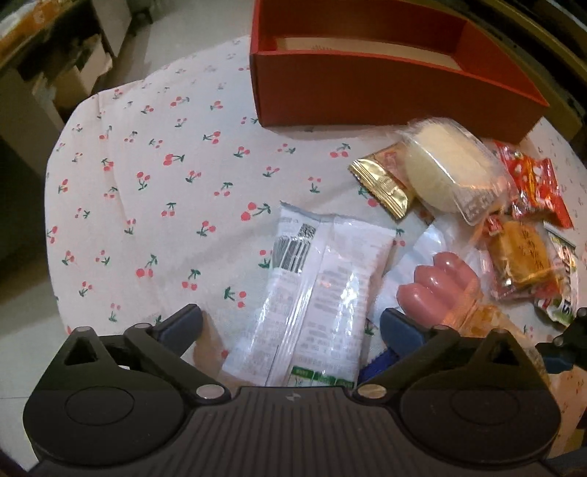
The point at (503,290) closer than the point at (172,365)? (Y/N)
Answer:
N
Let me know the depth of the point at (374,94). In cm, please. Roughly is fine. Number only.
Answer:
17
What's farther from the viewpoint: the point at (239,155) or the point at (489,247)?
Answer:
point at (239,155)
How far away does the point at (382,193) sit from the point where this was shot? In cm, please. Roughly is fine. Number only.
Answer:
17
